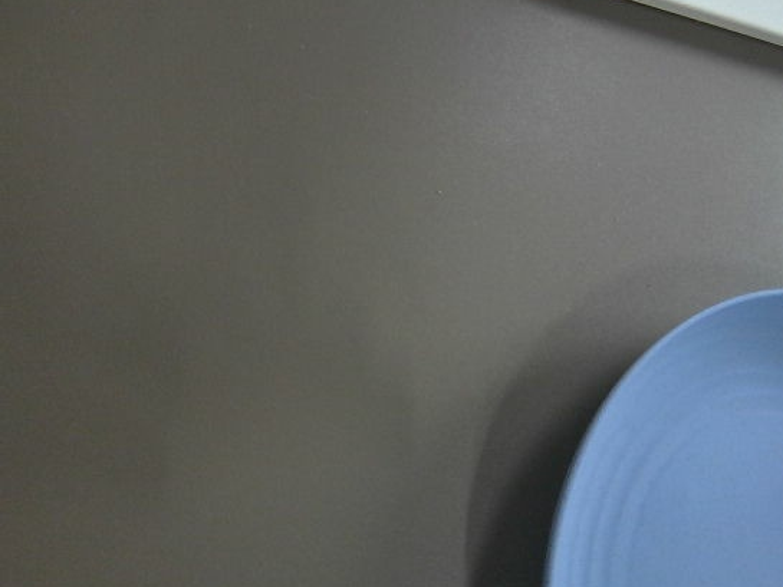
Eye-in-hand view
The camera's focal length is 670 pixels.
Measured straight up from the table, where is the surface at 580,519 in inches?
Approx. 0.7in.

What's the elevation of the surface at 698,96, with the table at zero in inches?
Approx. 0.0in.

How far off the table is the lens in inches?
Approx. 9.0in.

